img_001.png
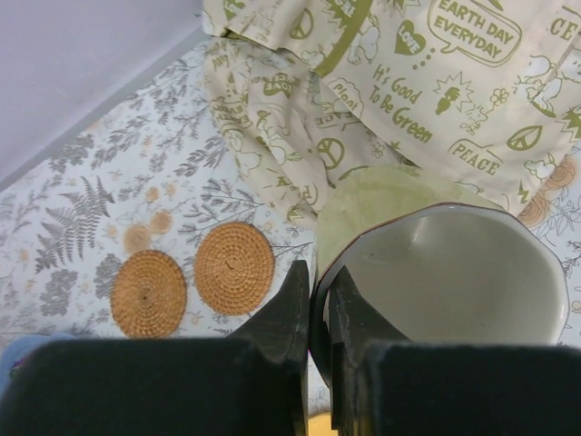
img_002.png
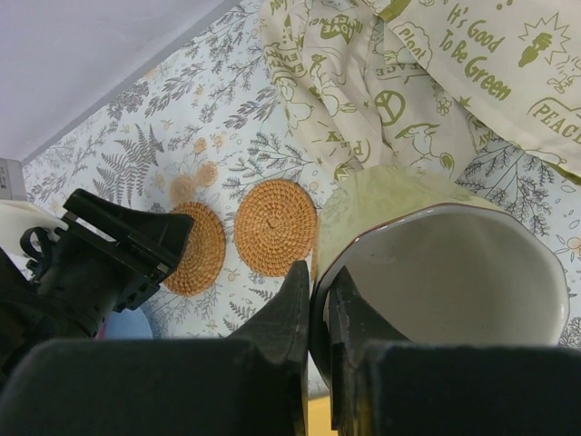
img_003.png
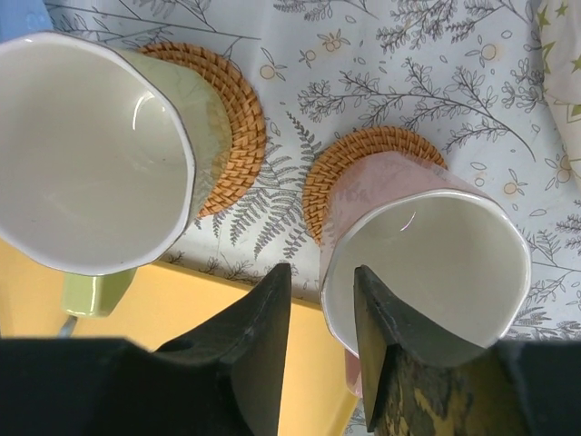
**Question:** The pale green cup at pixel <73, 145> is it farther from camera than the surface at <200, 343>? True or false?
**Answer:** true

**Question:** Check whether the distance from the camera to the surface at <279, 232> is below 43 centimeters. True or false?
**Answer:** true

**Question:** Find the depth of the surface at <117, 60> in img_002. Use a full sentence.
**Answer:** The camera sees the surface at <117, 60> in img_002 at a depth of 54.6 centimeters.

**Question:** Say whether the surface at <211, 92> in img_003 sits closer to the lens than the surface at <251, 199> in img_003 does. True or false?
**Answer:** true

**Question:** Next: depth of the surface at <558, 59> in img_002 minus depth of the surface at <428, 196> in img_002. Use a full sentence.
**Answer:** The surface at <558, 59> in img_002 sits deeper in the scene than the surface at <428, 196> in img_002, by 13.7 centimeters.

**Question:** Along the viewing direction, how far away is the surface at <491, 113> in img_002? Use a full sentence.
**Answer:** In camera coordinates, the surface at <491, 113> in img_002 has a depth of 29.1 centimeters.

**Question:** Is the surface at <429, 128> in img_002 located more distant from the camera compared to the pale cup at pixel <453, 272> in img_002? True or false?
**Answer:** true

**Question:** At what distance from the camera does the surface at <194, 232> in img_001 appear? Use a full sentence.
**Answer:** The distance from the camera to the surface at <194, 232> in img_001 is 46.4 centimeters.

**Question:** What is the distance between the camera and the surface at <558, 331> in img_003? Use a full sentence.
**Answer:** Looking through the camera, the surface at <558, 331> in img_003 is about 29.1 centimeters away.

